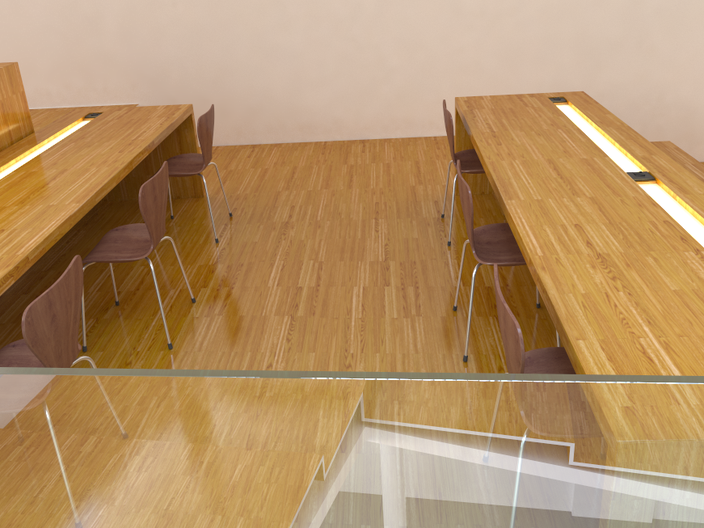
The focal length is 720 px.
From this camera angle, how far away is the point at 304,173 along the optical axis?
200 inches

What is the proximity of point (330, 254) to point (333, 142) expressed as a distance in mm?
2235

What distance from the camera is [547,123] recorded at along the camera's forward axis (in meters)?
3.59

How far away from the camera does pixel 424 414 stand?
1.33m

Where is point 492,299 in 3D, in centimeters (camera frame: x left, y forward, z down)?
(-63, 320, 16)

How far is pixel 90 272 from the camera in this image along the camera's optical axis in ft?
12.2

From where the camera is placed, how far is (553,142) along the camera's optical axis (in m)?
3.26

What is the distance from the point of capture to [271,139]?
19.2 feet

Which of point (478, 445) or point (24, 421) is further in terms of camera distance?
point (24, 421)

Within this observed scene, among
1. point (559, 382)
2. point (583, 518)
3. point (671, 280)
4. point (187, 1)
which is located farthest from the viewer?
point (187, 1)

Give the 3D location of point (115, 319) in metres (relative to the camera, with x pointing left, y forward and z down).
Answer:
(1.06, 3.23, 0.25)

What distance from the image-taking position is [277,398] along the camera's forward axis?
1.36 meters

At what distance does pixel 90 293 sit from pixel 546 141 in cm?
229

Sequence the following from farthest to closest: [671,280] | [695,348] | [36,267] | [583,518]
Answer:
1. [36,267]
2. [671,280]
3. [695,348]
4. [583,518]

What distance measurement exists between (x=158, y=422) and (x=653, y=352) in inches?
43.3

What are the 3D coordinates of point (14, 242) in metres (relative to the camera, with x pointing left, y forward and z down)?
(1.17, 2.50, -0.08)

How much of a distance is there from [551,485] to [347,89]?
4.68 meters

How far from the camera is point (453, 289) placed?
3.31m

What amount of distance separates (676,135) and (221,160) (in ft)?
11.9

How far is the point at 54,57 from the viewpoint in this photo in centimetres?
564

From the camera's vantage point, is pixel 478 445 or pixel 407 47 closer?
pixel 478 445

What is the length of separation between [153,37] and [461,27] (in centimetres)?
238

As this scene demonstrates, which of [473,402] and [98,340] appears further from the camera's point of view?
[98,340]
